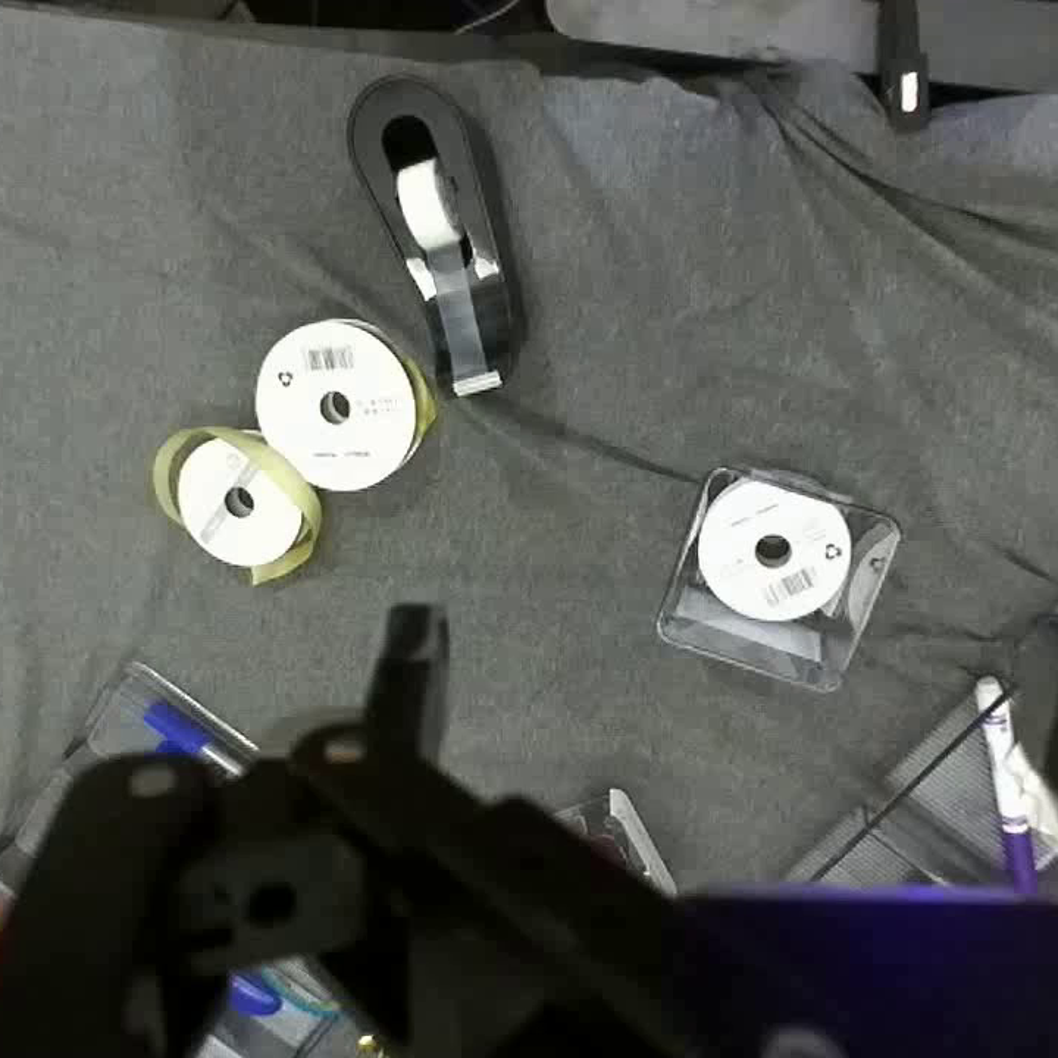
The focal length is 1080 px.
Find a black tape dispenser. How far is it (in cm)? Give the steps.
Pixel: (409, 137)
Opposite edges: (386, 79), (506, 378)
Apparent size = √((506 - 386)² + (378 - 79)²) = 322 px
True size ≈ 15.8 cm
Depth = focal length · true size / apparent size = 1080 · 15.8 / 322 = 53.0 cm
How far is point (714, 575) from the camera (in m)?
0.607
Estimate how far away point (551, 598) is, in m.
0.674
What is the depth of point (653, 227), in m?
0.587
